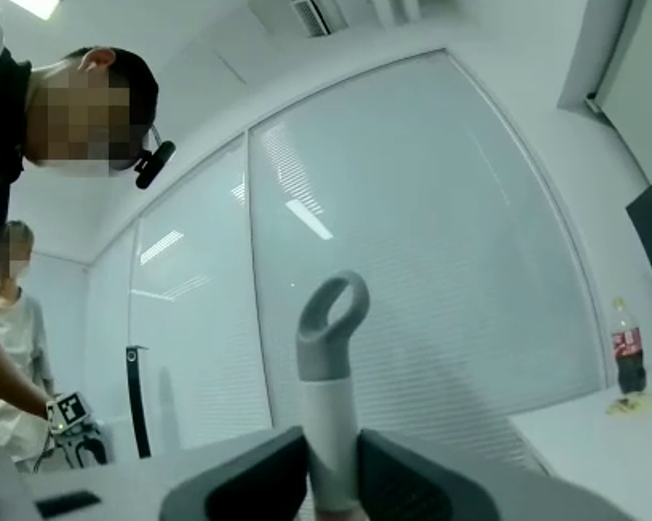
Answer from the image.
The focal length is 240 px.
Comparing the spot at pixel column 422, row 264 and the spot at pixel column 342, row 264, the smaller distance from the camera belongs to the spot at pixel column 422, row 264.
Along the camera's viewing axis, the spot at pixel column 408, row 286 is 72 cm out.
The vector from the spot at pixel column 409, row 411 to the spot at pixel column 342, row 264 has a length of 53 cm.
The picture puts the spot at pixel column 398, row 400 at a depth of 62 cm.
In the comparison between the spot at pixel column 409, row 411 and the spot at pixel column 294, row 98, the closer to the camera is the spot at pixel column 409, row 411.
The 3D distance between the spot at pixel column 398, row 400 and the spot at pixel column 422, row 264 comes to 43 cm.
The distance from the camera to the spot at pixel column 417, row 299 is 69 cm.
